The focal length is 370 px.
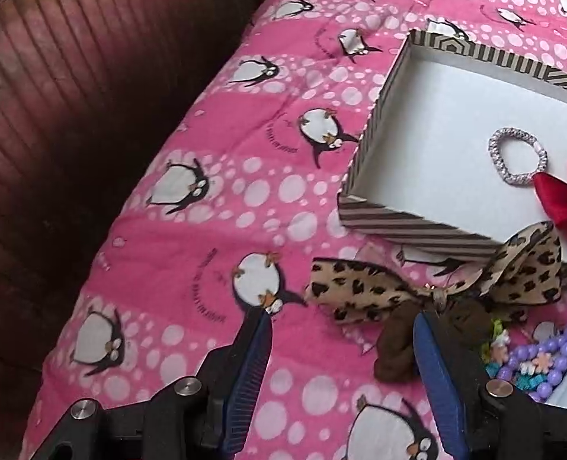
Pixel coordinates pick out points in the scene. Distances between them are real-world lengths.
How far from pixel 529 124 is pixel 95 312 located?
0.394 metres

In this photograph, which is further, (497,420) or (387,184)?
(387,184)

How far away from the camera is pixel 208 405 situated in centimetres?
7.5

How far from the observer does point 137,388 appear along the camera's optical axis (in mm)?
201

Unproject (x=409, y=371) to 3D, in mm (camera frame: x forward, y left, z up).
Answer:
(174, -64, -75)

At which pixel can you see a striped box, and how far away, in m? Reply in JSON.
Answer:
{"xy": [408, 224], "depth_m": 0.205}

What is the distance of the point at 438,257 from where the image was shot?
22.1cm

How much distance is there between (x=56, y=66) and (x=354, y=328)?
0.362 meters

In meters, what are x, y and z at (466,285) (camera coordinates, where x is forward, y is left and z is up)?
(0.180, -0.099, -0.030)

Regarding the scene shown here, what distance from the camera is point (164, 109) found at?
1.603ft

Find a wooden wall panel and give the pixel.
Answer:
(20, 94)

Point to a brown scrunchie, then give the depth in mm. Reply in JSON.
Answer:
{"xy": [396, 348], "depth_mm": 176}

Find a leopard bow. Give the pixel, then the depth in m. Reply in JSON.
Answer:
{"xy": [375, 289], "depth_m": 0.194}

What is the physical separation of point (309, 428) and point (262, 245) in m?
0.120

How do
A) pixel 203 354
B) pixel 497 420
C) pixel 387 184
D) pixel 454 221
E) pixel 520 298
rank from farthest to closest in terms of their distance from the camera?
1. pixel 387 184
2. pixel 454 221
3. pixel 203 354
4. pixel 520 298
5. pixel 497 420

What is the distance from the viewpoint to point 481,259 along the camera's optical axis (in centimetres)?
20.1

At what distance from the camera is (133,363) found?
0.210 meters

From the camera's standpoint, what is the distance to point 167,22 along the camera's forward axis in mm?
426

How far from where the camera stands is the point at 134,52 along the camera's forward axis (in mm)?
391

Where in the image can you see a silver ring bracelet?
(516, 155)

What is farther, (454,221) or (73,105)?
(73,105)

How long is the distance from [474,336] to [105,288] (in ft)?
0.794
